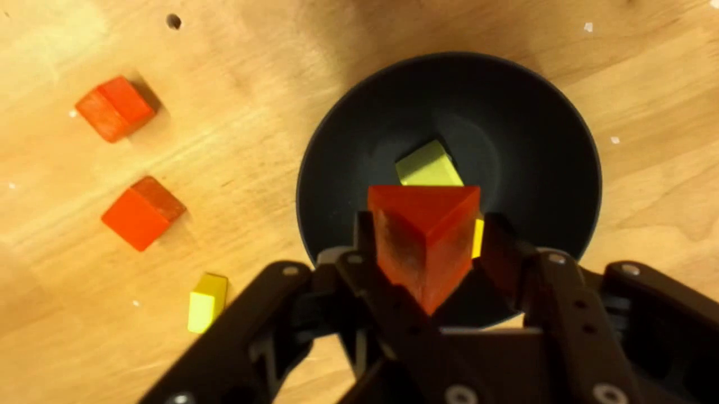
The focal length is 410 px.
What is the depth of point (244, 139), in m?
0.293
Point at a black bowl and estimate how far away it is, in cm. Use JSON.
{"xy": [540, 139], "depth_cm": 25.1}
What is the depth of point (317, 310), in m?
0.116
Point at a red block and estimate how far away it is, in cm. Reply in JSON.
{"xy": [425, 205], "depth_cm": 15.5}
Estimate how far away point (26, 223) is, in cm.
32.8
